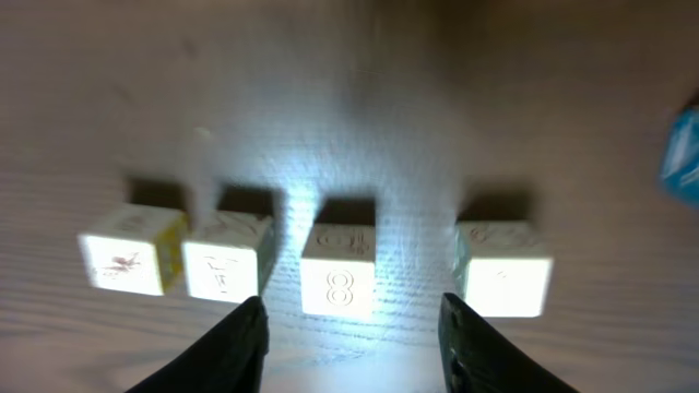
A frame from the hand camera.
Turning the picture a quarter turn counterclockwise, is the whitish block near (504, 263) then below or above the small whitish printed cube near (129, 245)?
above
If I drag the whitish block near (504, 263) straight toward the small whitish printed cube near (129, 245), which way does it move in the image, left or right?
left
